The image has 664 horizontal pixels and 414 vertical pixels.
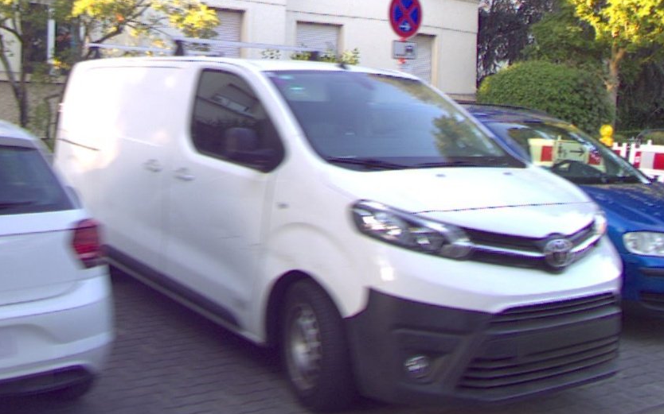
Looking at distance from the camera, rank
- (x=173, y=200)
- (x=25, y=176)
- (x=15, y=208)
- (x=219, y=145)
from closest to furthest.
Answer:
(x=15, y=208)
(x=25, y=176)
(x=219, y=145)
(x=173, y=200)

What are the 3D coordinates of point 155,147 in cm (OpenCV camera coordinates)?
(-123, -39, 537)

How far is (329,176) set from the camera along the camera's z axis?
13.5ft

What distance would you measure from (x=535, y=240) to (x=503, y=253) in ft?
0.58

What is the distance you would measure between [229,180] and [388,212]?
3.79 feet

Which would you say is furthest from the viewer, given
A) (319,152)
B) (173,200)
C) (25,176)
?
(173,200)

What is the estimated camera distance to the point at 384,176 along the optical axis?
4.13 m

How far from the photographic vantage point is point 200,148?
16.5 ft

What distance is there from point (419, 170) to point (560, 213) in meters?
0.74

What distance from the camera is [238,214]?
179 inches

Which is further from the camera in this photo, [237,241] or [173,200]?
[173,200]

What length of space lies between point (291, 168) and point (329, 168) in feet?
0.82

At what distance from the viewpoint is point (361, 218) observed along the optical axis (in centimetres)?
403

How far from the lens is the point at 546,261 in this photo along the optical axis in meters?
4.14

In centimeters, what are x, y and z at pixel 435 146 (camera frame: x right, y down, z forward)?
(57, -34, 466)

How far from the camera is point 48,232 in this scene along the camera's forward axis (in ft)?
11.2

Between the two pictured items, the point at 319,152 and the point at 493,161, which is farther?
the point at 493,161

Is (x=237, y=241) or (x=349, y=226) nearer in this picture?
(x=349, y=226)

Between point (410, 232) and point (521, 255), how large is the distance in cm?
61

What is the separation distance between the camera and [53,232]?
11.2 feet

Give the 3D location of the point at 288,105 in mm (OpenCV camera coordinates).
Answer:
(-251, -558, 4484)

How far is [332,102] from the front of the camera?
4.54 m

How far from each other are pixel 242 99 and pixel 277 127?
34 cm
